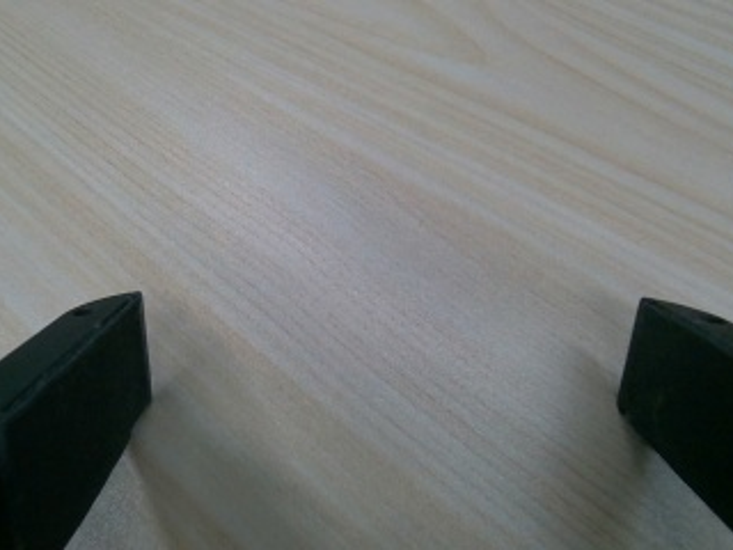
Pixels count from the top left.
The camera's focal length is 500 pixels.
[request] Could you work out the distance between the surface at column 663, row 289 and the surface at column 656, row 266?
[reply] Close to 0.2 inches.
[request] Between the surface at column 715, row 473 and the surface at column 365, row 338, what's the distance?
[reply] Just about 2.4 inches.
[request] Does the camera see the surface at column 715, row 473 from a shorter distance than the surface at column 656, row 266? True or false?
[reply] True
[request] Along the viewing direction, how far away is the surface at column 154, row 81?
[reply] Somewhere near 5.3 inches.
